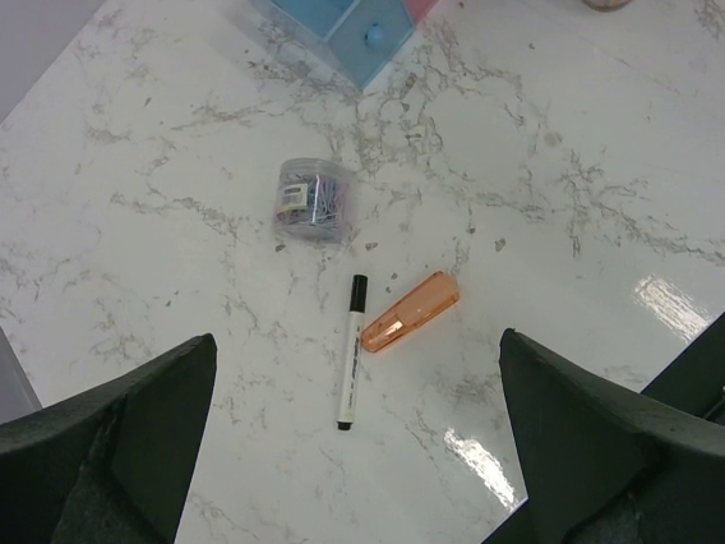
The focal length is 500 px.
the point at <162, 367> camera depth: 4.5 inches
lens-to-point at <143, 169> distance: 20.7 inches
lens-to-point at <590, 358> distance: 13.6 inches
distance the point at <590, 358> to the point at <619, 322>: 1.3 inches
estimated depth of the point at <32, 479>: 2.6 inches
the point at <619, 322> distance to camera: 13.6 inches
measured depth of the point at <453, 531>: 13.7 inches
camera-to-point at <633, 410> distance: 3.4 inches
